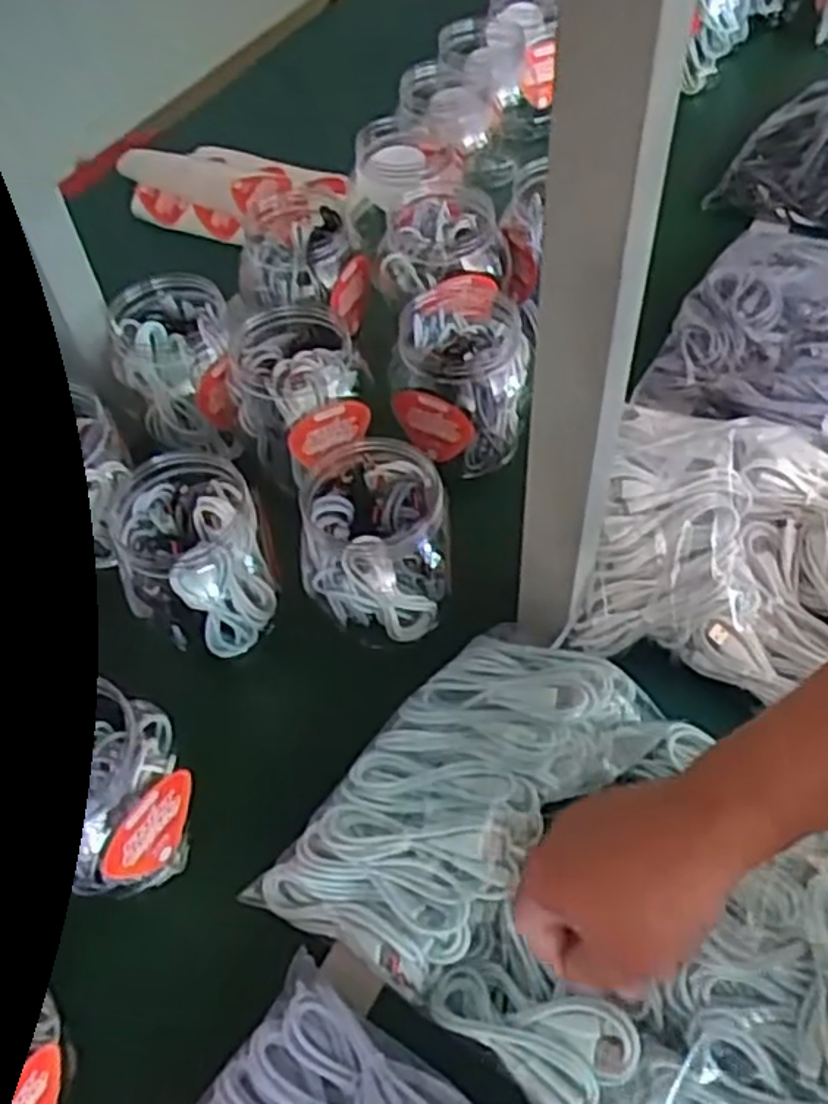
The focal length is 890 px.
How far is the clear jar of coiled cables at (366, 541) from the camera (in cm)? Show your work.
Edge pixels: (374, 438), (374, 645)
Actual span ≈ 14.8 cm
Apparent span = 645 − 438 = 207 px
Distance from the camera = focal length × actual span ÷ apparent span = 890 × 14.8 ÷ 207 = 63.6 cm
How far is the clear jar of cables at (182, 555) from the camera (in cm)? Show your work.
Edge pixels: (212, 454), (213, 657)
Actual span ≈ 14.6 cm
Apparent span = √((213 − 212)² + (657 − 454)²) = 203 px
Distance from the camera = focal length × actual span ÷ apparent span = 890 × 14.6 ÷ 203 = 64.0 cm
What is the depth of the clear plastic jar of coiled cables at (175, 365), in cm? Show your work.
Edge pixels: (162, 274), (181, 449)
Actual span ≈ 14.9 cm
Apparent span = √((181 − 162)² + (449 − 274)²) = 176 px
Distance from the camera = focal length × actual span ÷ apparent span = 890 × 14.9 ÷ 176 = 75.3 cm
